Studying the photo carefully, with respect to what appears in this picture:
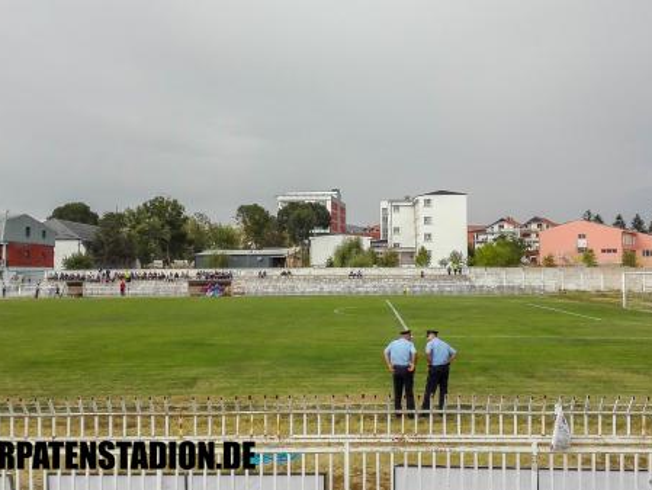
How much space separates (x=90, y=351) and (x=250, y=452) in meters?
19.4

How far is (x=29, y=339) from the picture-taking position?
102 ft

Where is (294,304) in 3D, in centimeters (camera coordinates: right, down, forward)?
(-242, 452, 5738)

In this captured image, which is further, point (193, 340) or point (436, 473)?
point (193, 340)

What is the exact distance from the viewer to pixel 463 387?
18.5m

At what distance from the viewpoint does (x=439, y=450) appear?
8.32 metres

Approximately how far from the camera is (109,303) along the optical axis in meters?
62.8

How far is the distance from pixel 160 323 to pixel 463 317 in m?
16.4

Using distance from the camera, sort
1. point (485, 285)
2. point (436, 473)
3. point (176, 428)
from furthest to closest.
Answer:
1. point (485, 285)
2. point (176, 428)
3. point (436, 473)

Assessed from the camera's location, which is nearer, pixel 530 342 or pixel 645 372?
pixel 645 372

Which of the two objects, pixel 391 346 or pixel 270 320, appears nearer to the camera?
pixel 391 346

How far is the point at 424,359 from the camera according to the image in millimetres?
24928

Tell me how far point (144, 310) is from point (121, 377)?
31626 millimetres

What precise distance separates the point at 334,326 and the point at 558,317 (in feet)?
44.8

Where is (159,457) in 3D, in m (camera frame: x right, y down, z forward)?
(-1.92, 2.44, 8.73)

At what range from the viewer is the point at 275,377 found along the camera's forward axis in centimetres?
2010

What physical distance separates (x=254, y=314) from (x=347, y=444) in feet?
123

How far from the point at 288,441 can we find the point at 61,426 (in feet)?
21.8

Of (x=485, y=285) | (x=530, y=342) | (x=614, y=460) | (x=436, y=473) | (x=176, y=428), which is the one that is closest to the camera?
(x=436, y=473)

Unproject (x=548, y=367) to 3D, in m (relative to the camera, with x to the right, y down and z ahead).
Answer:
(6.39, 3.51, 21.78)

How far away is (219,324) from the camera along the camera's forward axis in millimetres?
37421

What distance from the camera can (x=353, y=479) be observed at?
1059cm

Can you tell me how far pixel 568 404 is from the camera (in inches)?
627
